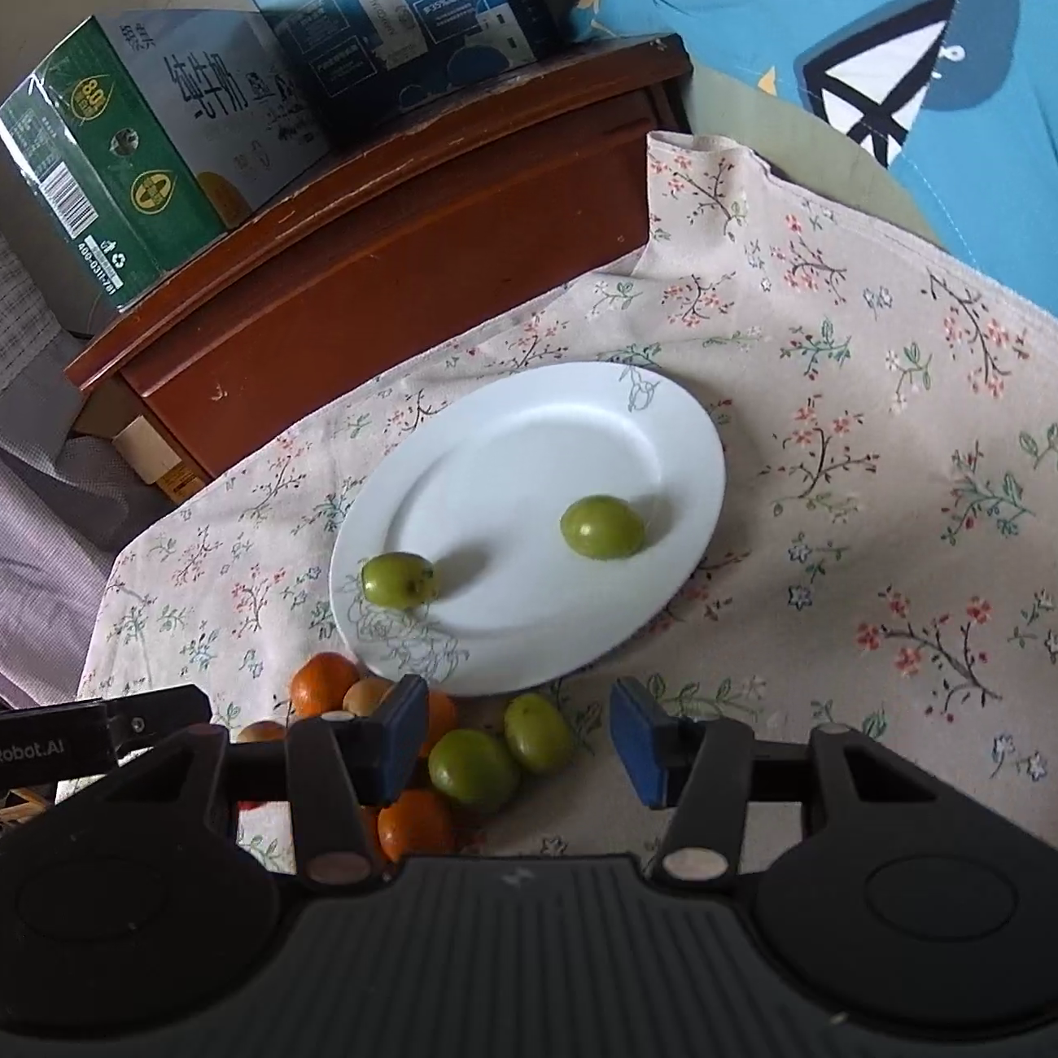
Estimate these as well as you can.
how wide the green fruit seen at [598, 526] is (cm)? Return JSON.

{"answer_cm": 3.5}

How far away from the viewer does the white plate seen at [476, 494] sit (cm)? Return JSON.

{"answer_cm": 32.2}

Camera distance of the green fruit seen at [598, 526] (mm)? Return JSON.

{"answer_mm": 244}

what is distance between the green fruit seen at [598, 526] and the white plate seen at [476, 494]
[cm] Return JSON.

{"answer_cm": 9.7}

